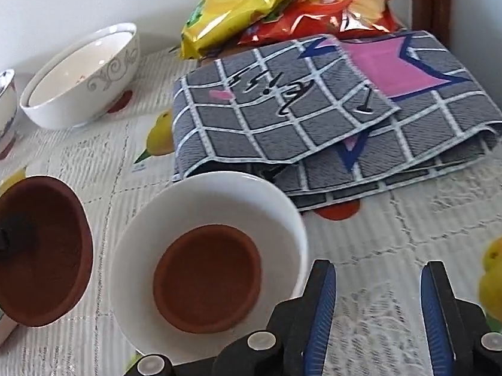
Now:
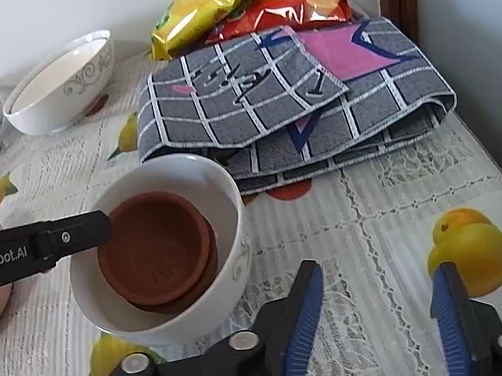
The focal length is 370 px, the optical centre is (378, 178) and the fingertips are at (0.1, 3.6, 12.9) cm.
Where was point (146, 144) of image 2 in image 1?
[190, 157]
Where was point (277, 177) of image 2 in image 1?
[326, 196]
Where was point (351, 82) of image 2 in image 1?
[400, 101]
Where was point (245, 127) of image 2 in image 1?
[292, 141]
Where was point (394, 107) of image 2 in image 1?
[449, 132]
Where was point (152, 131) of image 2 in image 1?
[195, 142]
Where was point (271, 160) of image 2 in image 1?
[321, 178]
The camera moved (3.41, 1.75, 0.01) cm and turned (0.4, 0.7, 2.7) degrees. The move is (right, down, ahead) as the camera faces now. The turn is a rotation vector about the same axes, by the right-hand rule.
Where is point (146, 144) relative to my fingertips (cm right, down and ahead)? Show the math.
Match in image 1: (190, 157)
Lens distortion: too large to triangulate
Depth: about 22.2 cm
Right of the camera: about -16.3 cm
Down from the camera: about -2.4 cm
From the fingertips = (right, down, depth) - fingertips = (-16.3, -2.4, 22.2) - (0.1, 3.6, 12.9) = (-16.4, -6.0, 9.3) cm
Between the fingers? no
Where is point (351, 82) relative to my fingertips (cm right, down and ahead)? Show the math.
Match in image 1: (400, 101)
Lens distortion: small
Without the rotation = (400, 101) rotated by (-0.4, -0.7, -2.7) degrees = (392, 103)
Parallax in x = 392 - 351 = 41 px
Pixels from centre = 392 - 378 = 14 px
Depth = (focal length * move right - pixels from centre * move ahead) / parallax = (370 * 3.41 - 14 * 0.01) / 41 = (1261.7 - 0.14) / 41 = 1261.56 / 41 = 30.8 cm
Right of the camera: about -2.3 cm
Down from the camera: about -8.2 cm
From the fingertips = (right, down, depth) - fingertips = (-2.3, -8.2, 30.8) - (0.1, 3.6, 12.9) = (-2.4, -11.8, 17.9) cm
Between the fingers? no
